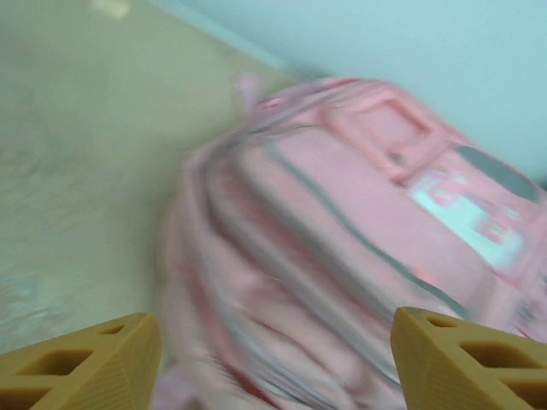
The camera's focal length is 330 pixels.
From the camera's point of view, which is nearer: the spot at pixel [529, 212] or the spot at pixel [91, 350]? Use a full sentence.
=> Of the spot at pixel [529, 212] and the spot at pixel [91, 350], the shallower in depth is the spot at pixel [91, 350].
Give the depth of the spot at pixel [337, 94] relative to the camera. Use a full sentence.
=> The image puts the spot at pixel [337, 94] at a depth of 40.1 centimeters.
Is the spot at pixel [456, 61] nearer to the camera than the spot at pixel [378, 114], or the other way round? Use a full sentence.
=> In the comparison between the spot at pixel [378, 114] and the spot at pixel [456, 61], the closer to the camera is the spot at pixel [378, 114].
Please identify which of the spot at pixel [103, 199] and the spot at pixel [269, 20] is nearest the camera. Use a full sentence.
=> Of the spot at pixel [103, 199] and the spot at pixel [269, 20], the shallower in depth is the spot at pixel [103, 199].
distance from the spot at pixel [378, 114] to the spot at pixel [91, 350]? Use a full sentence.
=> distance from the spot at pixel [378, 114] to the spot at pixel [91, 350] is roughly 43.3 centimeters
